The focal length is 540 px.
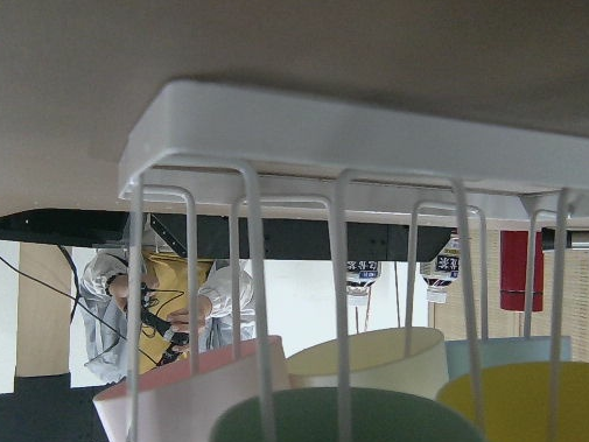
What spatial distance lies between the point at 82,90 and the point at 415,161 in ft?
0.247

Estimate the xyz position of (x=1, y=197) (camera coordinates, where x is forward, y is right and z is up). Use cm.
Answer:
(38.5, -20.6, 1.6)

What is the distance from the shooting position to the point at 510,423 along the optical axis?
180 mm

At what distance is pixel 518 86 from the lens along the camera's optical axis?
10.6cm

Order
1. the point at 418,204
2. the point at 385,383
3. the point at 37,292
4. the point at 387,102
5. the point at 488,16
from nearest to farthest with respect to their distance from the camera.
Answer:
the point at 488,16 → the point at 387,102 → the point at 385,383 → the point at 418,204 → the point at 37,292

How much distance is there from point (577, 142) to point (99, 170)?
190 millimetres

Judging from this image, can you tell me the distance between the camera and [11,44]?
9.1cm

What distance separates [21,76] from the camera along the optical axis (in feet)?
0.357

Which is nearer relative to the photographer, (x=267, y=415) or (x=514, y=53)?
(x=514, y=53)

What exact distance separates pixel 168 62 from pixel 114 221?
1.664 feet

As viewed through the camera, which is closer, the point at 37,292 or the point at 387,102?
the point at 387,102

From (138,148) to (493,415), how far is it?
0.143 m

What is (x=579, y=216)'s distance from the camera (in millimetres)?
279

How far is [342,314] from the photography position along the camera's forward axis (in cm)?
14.8

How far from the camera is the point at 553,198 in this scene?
293 millimetres

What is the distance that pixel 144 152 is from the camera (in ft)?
0.448

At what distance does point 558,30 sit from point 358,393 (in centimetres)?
12.3

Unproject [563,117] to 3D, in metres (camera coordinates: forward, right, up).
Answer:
(0.126, 0.063, 0.024)

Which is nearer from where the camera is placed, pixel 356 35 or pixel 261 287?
pixel 356 35

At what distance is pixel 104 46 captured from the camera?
3.57 inches

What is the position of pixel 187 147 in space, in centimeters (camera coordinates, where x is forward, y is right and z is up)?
(10.8, -2.1, 1.5)

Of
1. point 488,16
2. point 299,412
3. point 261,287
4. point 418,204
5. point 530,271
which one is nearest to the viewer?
point 488,16

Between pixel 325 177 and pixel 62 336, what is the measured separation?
38.75 inches
